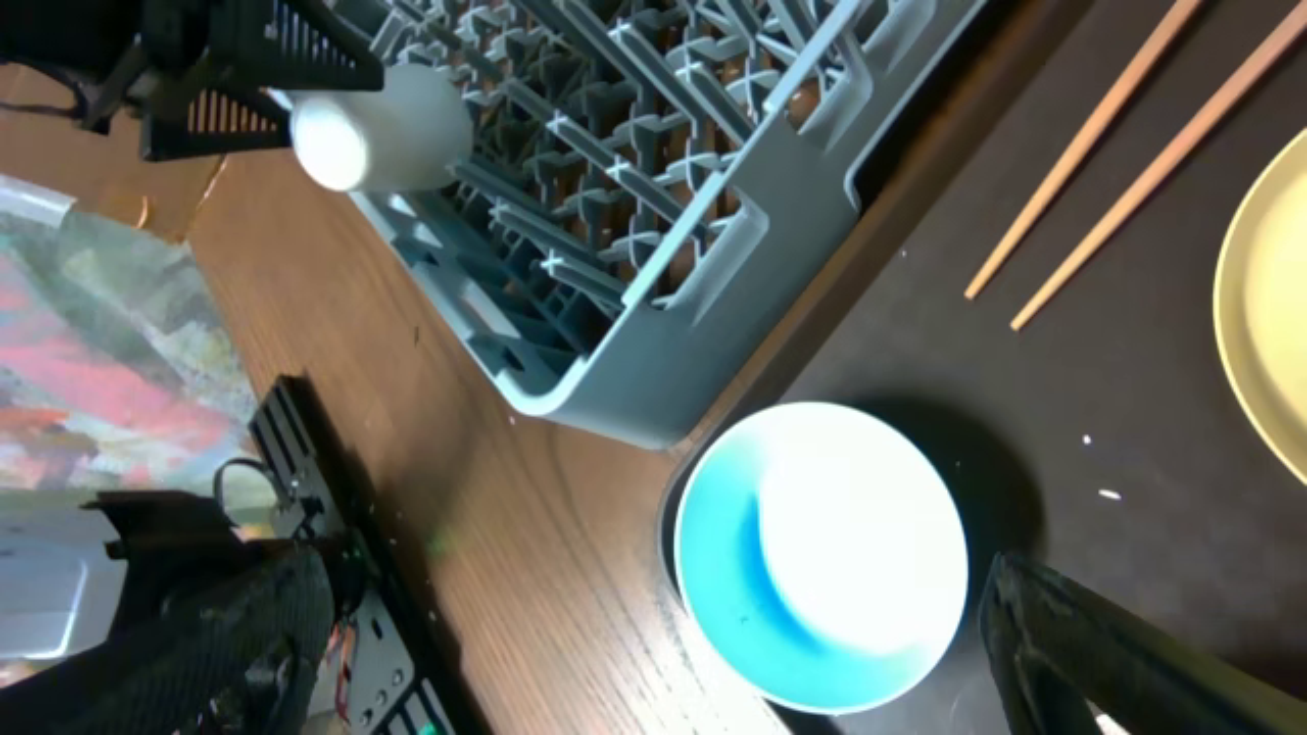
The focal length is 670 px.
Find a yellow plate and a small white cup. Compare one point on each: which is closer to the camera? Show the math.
Yellow plate: pixel (1259, 303), depth ≈ 23.4 cm
Small white cup: pixel (382, 139), depth ≈ 35.5 cm
Compare the depths: 23.4 < 35.5
Answer: yellow plate
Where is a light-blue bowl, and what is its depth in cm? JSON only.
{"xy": [819, 676], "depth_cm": 27.1}
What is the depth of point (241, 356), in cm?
64.9
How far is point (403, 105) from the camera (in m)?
0.366
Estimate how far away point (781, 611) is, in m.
0.306
